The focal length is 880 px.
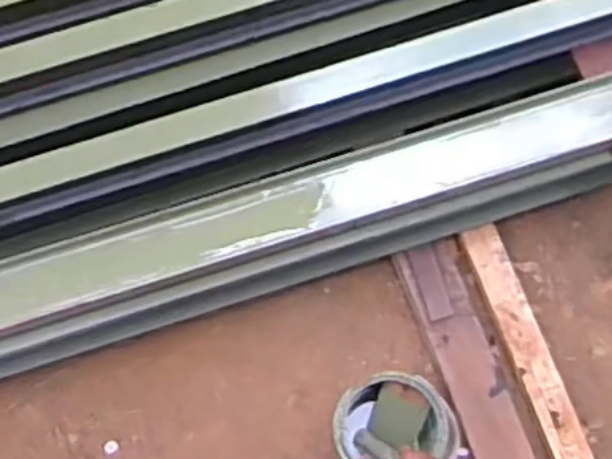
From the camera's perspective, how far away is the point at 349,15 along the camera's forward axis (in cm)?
152.9

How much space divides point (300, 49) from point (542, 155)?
0.471 meters

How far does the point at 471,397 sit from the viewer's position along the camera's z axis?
1.491 meters

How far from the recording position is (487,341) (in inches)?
59.43

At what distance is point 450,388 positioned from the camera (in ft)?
4.922

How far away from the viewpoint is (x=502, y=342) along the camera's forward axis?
4.946ft

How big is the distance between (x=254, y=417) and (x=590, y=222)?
2.233 ft

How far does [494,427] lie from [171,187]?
28.42 inches

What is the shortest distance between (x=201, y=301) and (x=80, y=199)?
0.345 metres

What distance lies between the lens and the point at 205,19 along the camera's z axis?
1576 millimetres

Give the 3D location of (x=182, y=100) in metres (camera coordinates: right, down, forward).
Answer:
(-0.225, -0.237, 1.627)

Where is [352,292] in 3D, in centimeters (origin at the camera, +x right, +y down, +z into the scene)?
(8.3, 11.2, 156.5)

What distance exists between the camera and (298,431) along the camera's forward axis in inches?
59.11

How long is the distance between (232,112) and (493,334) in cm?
61.2

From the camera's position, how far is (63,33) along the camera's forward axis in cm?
161.1

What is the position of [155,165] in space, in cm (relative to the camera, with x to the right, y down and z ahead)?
(-27.7, -11.9, 164.6)

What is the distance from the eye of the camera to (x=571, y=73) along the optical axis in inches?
55.75

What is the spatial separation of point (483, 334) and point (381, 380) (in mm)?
254
